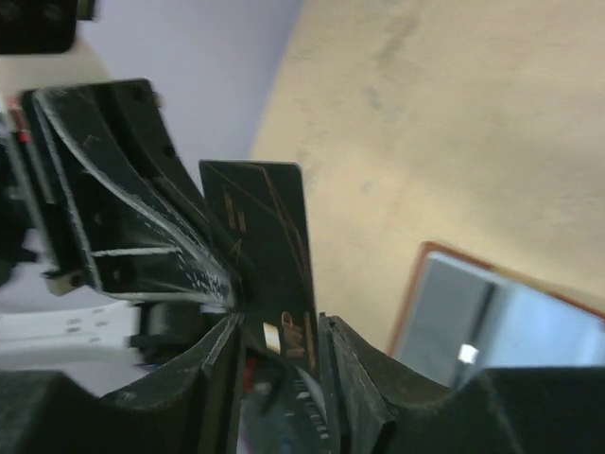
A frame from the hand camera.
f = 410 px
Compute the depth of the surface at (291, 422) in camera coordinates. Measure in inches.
Roughly 16.7 in.

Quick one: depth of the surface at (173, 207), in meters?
Roughly 0.177 m.

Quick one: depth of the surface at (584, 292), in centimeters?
Roughly 21.9 cm.

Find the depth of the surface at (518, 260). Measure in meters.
Roughly 0.253 m.

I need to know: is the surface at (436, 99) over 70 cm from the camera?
Nope.

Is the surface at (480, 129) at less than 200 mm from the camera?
Nope.

